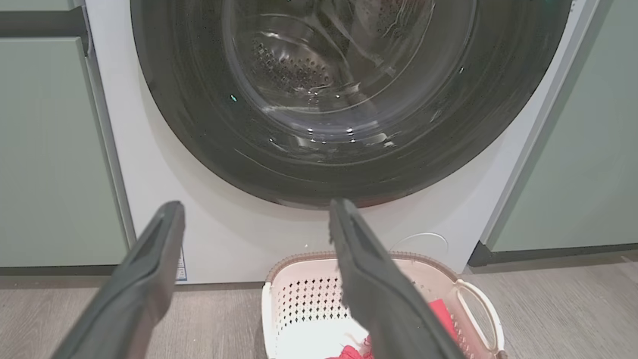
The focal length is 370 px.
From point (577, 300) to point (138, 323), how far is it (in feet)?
3.07

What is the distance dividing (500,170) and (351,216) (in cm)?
60.0

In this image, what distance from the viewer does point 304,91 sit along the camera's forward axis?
1.705 feet

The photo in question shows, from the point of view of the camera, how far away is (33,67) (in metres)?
0.40

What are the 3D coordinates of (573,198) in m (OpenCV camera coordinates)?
(0.442, 0.032, 0.711)

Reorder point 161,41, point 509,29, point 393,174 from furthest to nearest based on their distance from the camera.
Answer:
point 393,174 > point 509,29 > point 161,41

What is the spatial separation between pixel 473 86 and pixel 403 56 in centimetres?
9.6

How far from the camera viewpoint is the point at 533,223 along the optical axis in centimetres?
73.5

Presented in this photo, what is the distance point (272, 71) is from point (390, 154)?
199 millimetres

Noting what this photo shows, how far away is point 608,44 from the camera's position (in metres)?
0.54

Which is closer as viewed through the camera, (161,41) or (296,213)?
(161,41)

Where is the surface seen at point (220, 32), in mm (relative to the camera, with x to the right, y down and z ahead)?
(-118, -178, 433)

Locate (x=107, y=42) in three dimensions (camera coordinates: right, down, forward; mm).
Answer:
(-248, -162, 403)

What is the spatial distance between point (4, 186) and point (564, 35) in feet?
2.64

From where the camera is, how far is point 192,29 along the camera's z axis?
0.40 m

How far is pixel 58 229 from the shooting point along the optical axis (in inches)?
21.78

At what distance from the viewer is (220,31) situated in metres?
0.43

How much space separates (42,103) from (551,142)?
73.8cm

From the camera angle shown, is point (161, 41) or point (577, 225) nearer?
point (161, 41)

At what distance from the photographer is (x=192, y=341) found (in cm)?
61.9

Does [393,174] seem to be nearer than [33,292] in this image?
Yes

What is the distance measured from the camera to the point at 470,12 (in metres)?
0.46

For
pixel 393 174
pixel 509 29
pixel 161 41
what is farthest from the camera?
pixel 393 174
